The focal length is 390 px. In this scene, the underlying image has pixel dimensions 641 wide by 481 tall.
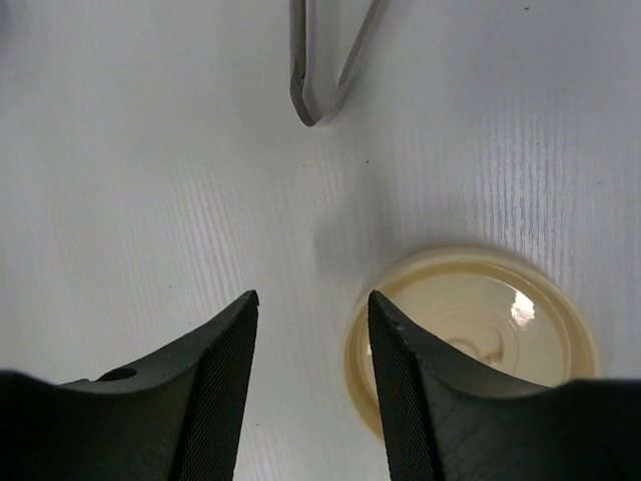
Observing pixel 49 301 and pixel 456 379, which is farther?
pixel 49 301

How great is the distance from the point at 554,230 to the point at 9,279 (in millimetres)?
328

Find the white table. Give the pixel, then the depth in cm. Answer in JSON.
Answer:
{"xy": [150, 150], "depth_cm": 21.5}

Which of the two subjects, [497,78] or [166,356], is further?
[497,78]

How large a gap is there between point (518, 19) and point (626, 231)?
0.336ft

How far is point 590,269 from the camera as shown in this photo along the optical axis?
177 mm

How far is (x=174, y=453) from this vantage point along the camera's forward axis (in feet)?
0.21

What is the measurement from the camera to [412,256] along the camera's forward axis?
194 millimetres

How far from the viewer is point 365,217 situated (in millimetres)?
195

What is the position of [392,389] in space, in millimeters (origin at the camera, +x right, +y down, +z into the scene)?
(18, 37, 101)

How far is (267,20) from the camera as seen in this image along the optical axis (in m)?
0.18

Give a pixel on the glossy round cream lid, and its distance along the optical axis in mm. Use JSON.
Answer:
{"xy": [472, 337], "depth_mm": 196}

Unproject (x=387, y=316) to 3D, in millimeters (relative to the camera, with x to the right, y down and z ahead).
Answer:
(19, 21, 114)

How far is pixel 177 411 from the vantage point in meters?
0.06

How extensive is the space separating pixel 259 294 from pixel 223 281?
0.88 inches

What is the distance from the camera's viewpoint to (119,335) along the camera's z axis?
0.25 m

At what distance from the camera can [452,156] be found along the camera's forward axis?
18.0cm

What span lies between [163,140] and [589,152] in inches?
8.12
